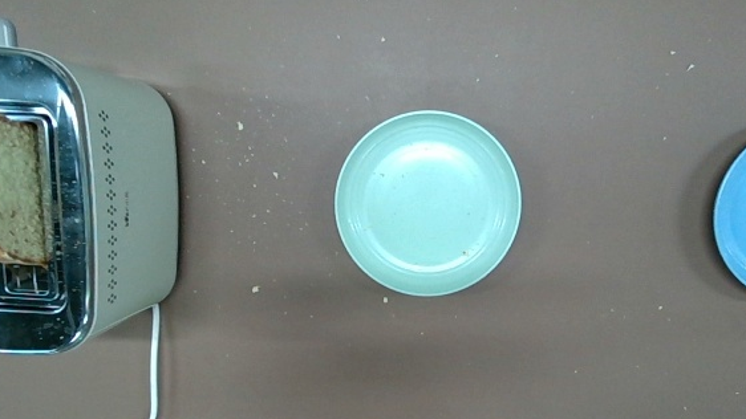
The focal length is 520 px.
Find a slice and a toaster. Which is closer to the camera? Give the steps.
Slice: pixel (4, 223), depth ≈ 37.7 cm
Toaster: pixel (108, 153), depth ≈ 43.0 cm
Compare the depths: 37.7 < 43.0
Answer: slice
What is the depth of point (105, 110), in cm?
42.8
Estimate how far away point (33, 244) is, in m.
0.40
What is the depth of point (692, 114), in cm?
54.1
